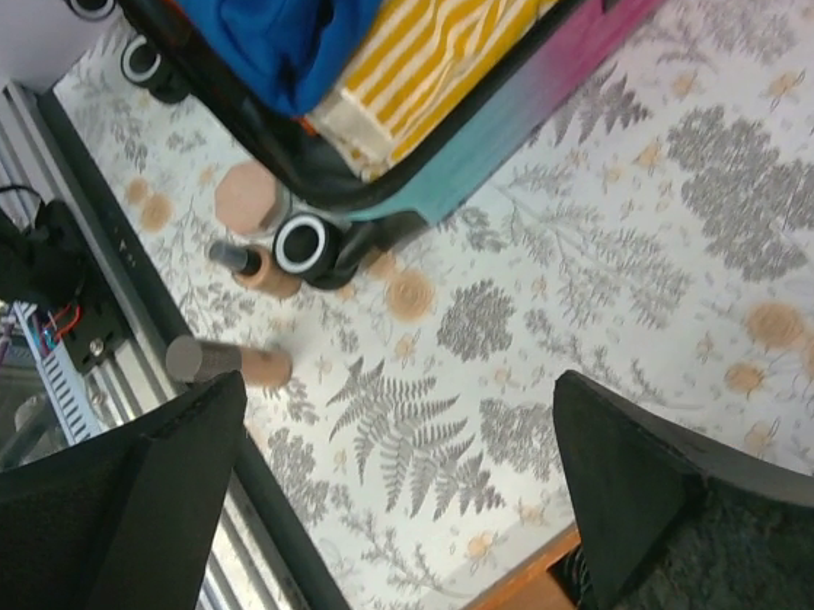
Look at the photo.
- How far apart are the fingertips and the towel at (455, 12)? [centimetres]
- Distance is 32.8 centimetres.
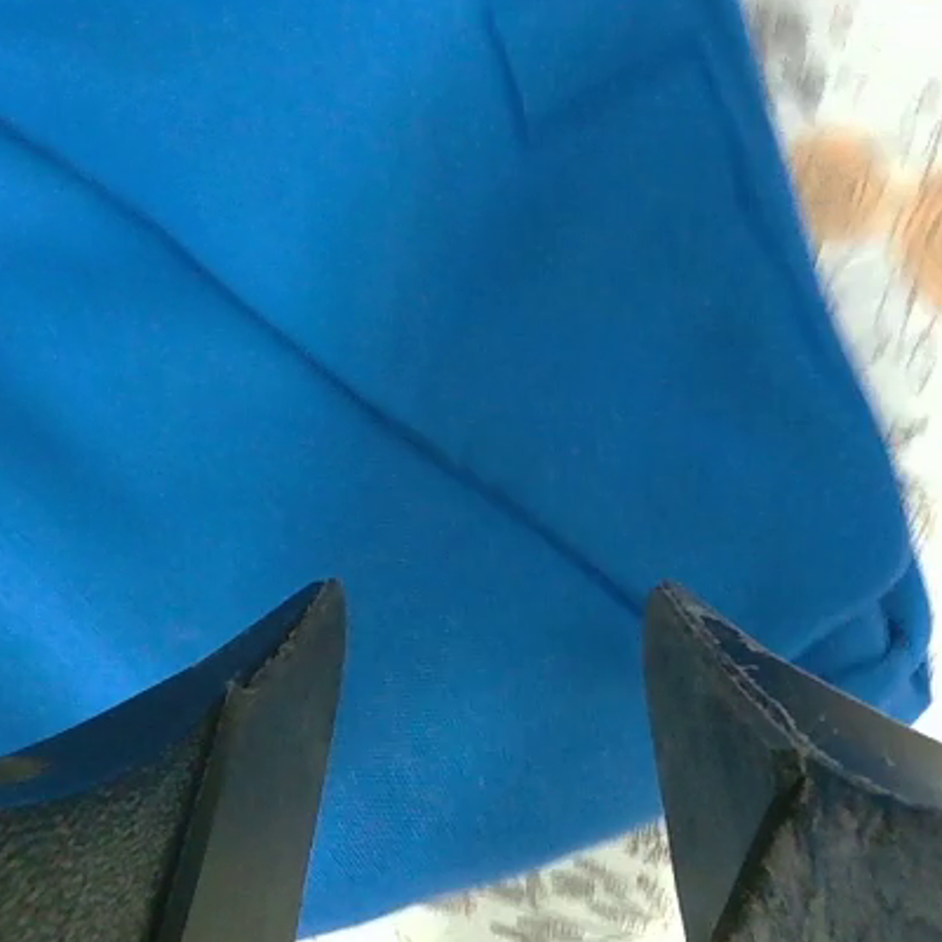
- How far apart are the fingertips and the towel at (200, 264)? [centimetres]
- Distance is 9.3 centimetres.
